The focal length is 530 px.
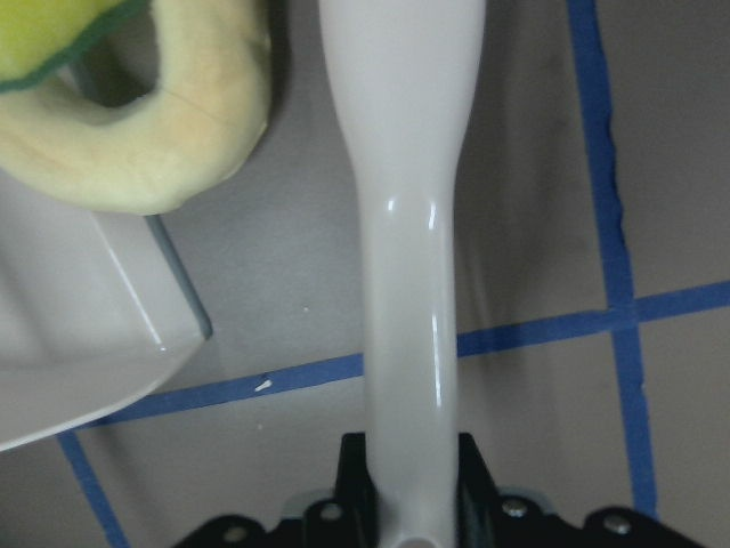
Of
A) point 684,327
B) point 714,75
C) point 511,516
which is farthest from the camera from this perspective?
point 684,327

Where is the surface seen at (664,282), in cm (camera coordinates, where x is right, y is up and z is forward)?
(10.7, -0.2, 18.9)

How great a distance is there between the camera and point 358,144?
0.123 meters

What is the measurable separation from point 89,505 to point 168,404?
7.4 centimetres

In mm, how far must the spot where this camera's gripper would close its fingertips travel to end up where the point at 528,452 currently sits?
80

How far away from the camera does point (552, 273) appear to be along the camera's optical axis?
19.2cm

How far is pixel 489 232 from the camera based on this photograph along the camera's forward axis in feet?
0.619

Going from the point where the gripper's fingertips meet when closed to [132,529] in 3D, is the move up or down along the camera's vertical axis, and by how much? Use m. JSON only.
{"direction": "down", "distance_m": 0.063}

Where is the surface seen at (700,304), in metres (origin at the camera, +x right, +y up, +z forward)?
(0.121, -0.010, 0.190)

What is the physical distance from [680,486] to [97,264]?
249 mm

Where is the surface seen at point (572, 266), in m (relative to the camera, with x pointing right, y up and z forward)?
(0.074, 0.003, 0.190)

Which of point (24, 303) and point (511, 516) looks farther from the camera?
point (24, 303)

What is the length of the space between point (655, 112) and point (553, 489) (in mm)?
152

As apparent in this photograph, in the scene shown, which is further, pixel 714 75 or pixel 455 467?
pixel 714 75

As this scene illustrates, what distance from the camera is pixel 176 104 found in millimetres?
156

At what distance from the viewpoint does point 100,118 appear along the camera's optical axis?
0.555 ft

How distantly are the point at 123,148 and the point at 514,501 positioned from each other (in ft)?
0.479

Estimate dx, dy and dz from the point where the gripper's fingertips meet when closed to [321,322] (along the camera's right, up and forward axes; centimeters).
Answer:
(-3.0, 4.0, 4.6)

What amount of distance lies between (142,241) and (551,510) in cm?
16.3

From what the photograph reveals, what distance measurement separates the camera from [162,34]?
15.1 cm

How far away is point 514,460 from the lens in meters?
0.219

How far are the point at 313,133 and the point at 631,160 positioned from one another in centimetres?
10.8

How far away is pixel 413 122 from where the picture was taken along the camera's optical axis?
0.388 ft

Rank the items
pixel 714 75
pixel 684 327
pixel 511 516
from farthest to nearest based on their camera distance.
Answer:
1. pixel 684 327
2. pixel 714 75
3. pixel 511 516

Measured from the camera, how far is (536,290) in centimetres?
19.4

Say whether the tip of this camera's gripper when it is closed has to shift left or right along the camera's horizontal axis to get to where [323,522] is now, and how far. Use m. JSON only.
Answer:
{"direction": "left", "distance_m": 0.021}

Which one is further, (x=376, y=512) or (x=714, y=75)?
(x=714, y=75)
